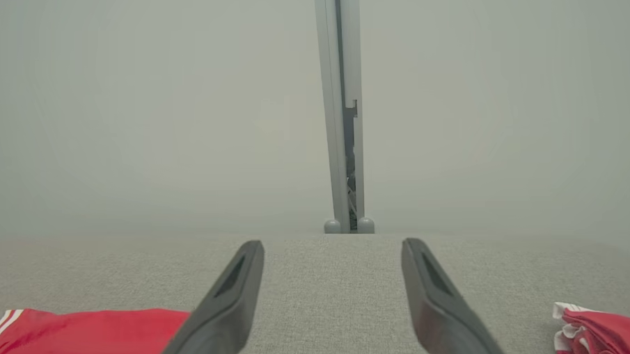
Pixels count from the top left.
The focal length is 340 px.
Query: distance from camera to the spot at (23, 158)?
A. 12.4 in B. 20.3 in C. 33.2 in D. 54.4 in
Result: C
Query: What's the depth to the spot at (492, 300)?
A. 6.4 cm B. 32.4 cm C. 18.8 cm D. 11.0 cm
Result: B
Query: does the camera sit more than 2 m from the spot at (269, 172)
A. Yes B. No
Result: B
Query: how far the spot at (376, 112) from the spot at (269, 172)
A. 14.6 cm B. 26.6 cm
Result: B
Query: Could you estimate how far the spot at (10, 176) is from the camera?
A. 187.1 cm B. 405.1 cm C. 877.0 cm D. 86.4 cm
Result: D
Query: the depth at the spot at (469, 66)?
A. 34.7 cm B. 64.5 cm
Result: B
